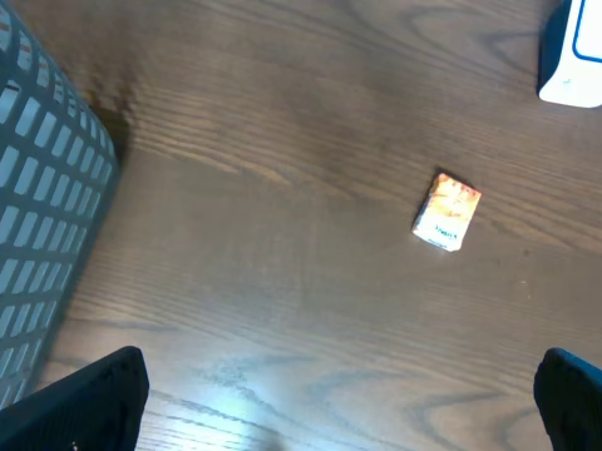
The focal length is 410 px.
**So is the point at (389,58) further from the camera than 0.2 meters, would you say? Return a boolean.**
True

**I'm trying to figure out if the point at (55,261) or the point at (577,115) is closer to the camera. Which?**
The point at (55,261).

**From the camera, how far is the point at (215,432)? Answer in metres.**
0.433 meters.

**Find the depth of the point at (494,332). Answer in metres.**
0.448 meters.

